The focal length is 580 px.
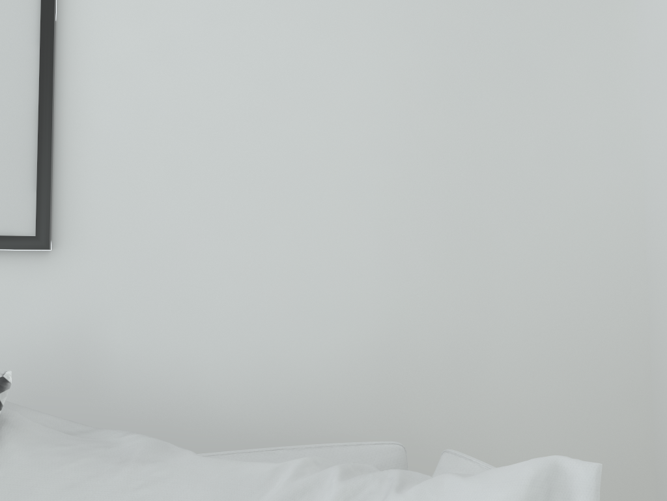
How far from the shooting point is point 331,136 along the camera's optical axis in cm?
102

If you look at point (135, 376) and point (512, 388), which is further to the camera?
point (512, 388)

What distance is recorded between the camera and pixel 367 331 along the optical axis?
102 cm

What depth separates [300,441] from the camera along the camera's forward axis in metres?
0.97

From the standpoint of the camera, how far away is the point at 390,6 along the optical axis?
1075 mm

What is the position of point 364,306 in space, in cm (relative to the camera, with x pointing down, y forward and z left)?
(10, 102, -5)

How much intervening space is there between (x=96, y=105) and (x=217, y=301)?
362mm

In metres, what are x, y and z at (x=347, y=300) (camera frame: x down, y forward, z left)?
(0.09, 1.01, -0.02)

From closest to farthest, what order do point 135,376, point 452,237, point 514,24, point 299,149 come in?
point 135,376
point 299,149
point 452,237
point 514,24

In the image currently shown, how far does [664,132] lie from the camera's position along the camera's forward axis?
1188mm

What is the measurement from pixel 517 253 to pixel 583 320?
0.20 metres

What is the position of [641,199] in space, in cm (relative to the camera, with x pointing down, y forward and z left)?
(-11, 123, -66)

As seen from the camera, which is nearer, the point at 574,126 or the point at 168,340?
the point at 168,340

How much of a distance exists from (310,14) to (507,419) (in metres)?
0.83

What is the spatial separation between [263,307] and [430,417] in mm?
370

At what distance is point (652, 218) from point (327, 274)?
0.72 metres

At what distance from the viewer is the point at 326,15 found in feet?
3.39

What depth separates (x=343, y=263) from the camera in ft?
3.34

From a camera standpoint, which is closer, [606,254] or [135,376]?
[135,376]

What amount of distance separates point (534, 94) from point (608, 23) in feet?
0.85

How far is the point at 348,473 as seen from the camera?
20.3 inches

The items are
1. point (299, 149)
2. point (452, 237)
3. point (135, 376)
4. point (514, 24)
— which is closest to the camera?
point (135, 376)

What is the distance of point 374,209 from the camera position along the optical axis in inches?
41.0
